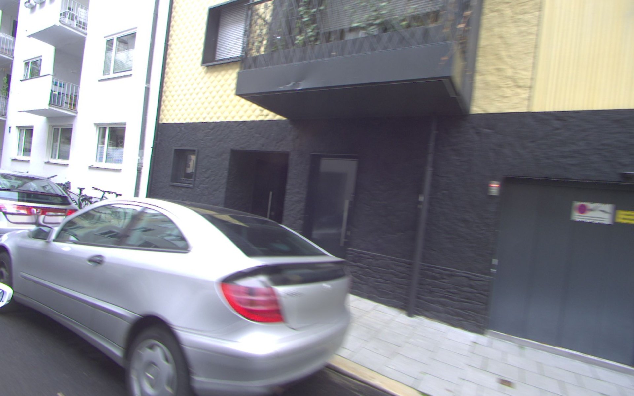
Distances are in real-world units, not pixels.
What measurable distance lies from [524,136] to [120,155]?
10485 millimetres

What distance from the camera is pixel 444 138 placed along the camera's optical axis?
4.91 m

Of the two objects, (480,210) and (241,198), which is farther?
(241,198)

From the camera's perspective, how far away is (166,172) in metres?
8.49

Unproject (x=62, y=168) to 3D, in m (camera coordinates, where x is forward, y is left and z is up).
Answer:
(11.57, 9.10, 1.30)

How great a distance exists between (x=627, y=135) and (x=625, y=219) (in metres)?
1.05

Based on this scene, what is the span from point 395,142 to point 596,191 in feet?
8.98

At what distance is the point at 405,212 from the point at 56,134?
13.9 metres

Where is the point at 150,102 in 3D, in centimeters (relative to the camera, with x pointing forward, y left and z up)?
(896, 463, 276)

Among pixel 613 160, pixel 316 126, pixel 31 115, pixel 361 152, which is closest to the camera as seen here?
pixel 613 160

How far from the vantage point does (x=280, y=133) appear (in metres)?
6.62

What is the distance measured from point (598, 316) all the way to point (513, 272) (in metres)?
1.05

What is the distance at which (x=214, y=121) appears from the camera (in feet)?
25.0

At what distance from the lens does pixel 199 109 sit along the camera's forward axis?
793 centimetres

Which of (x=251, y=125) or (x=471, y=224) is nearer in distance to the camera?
(x=471, y=224)

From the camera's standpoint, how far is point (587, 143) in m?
4.09

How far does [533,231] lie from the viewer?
4594 mm

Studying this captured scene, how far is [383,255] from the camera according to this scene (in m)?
5.33

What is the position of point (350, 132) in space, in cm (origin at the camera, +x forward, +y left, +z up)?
(577, -56, 127)

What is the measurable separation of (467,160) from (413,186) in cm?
85

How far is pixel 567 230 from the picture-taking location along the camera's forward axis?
4425mm

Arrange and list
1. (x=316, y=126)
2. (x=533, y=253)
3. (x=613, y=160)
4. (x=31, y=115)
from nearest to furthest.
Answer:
1. (x=613, y=160)
2. (x=533, y=253)
3. (x=316, y=126)
4. (x=31, y=115)
